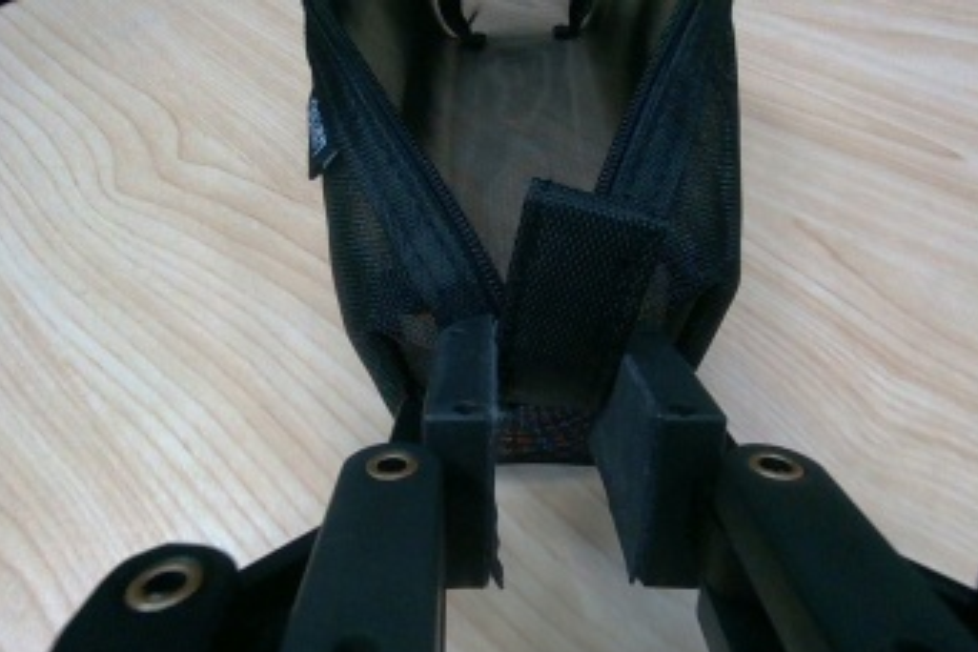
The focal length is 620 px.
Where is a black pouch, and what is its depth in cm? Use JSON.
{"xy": [524, 150], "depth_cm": 21.8}
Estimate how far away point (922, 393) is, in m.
0.152
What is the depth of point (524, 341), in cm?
8.5
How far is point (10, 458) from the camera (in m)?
0.164
